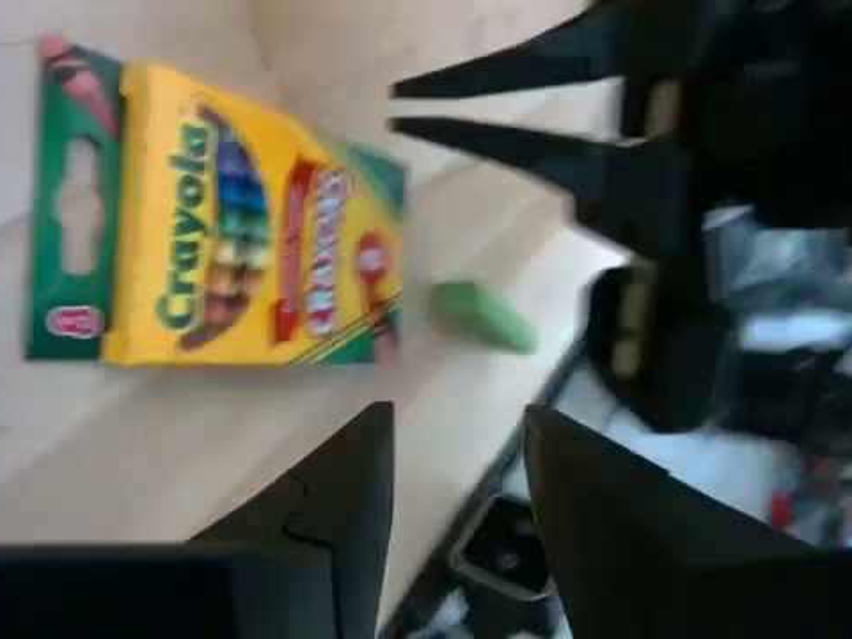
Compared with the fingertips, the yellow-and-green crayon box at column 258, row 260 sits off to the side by 2 inches to the left.
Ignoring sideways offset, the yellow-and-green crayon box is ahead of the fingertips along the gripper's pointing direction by 2 inches.
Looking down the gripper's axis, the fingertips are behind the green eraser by 5 inches.
